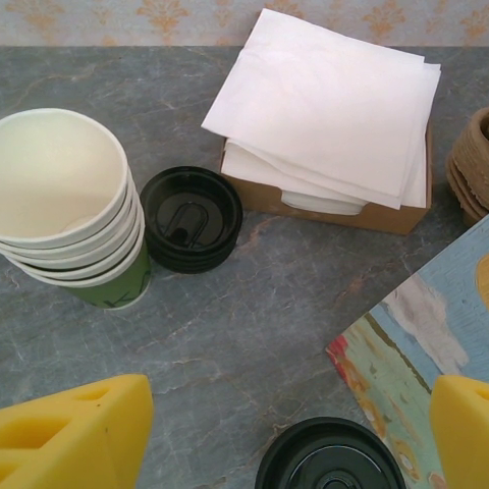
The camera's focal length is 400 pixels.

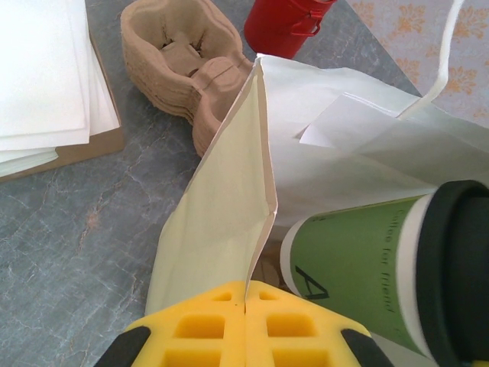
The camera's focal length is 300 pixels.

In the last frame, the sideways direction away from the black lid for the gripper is left.
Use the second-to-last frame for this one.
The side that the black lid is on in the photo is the right.
